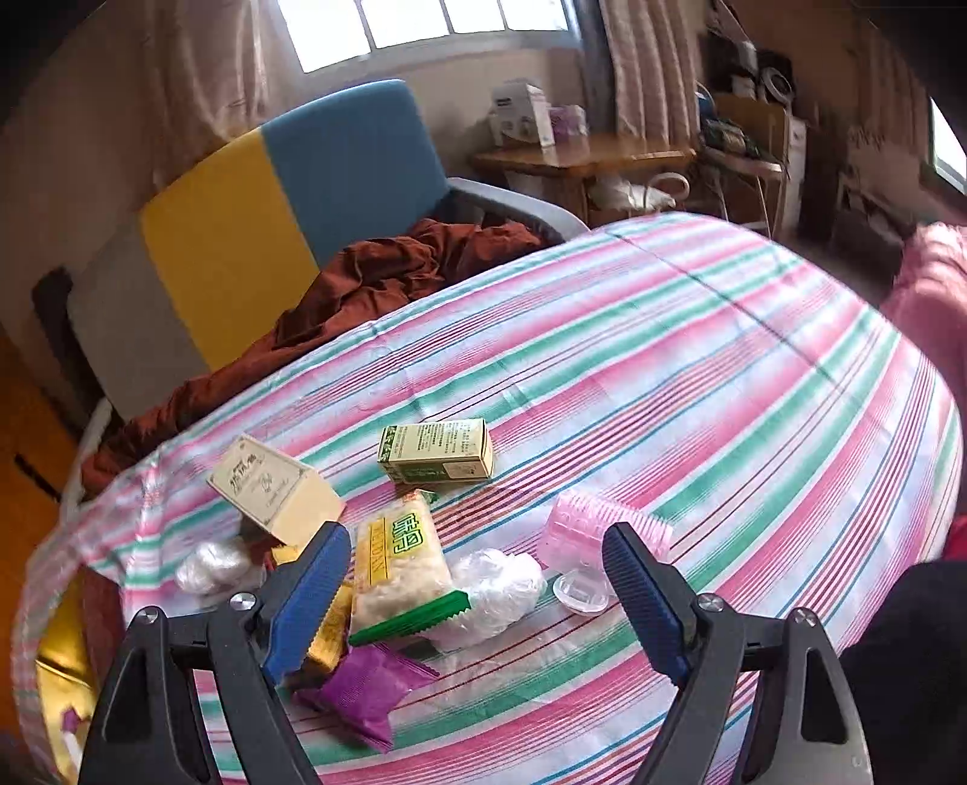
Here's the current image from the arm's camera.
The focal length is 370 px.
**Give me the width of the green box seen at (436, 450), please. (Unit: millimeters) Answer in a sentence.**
The green box seen at (436, 450) has a width of 41 mm.

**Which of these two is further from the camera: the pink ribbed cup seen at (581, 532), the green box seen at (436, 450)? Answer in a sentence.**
Between the pink ribbed cup seen at (581, 532) and the green box seen at (436, 450), the one lying at greater depth is the green box.

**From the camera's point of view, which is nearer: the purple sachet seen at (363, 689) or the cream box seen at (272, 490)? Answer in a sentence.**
Comparing the purple sachet seen at (363, 689) and the cream box seen at (272, 490), the smaller distance from the camera belongs to the purple sachet.

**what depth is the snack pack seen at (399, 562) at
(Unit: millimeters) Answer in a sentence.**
The snack pack seen at (399, 562) appears at a camera distance of 168 mm.

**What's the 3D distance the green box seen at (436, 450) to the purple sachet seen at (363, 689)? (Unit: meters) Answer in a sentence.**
The distance of the green box seen at (436, 450) from the purple sachet seen at (363, 689) is about 0.148 m.

